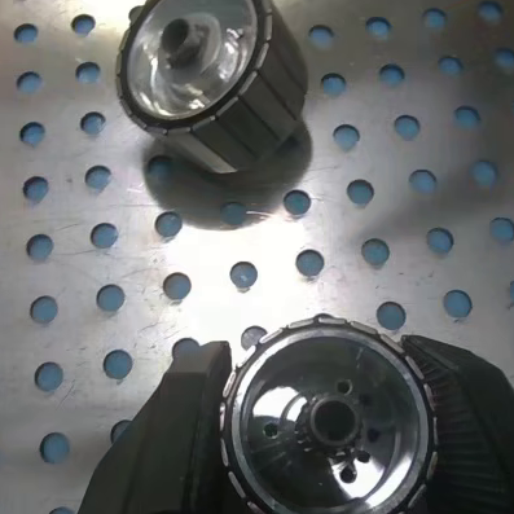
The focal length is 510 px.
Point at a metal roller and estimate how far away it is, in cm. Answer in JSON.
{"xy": [211, 66], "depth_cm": 10.1}
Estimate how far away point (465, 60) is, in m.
0.127
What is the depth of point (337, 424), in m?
0.089
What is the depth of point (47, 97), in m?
0.130
